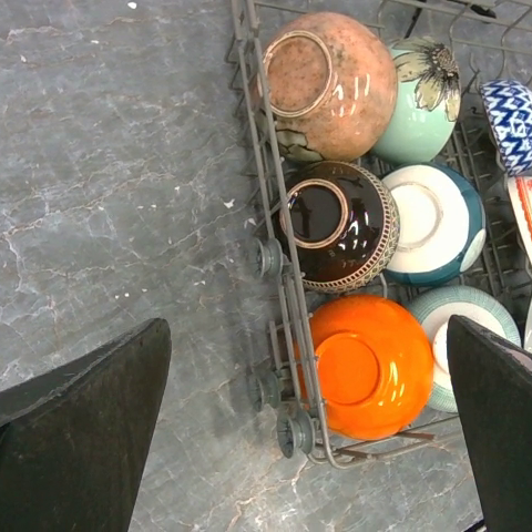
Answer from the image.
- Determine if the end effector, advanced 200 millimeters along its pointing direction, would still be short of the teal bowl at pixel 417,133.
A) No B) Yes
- B)
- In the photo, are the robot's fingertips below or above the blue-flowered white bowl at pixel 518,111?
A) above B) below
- B)
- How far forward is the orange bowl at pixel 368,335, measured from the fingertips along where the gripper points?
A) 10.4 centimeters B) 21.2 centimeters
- A)
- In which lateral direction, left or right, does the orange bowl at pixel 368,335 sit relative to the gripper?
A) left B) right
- B)
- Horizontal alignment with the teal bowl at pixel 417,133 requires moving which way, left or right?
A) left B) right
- B)
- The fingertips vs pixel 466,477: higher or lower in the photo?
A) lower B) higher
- B)
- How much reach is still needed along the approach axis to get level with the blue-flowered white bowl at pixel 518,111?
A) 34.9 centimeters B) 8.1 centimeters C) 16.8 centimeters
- A)
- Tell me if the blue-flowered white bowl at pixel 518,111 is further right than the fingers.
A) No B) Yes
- B)
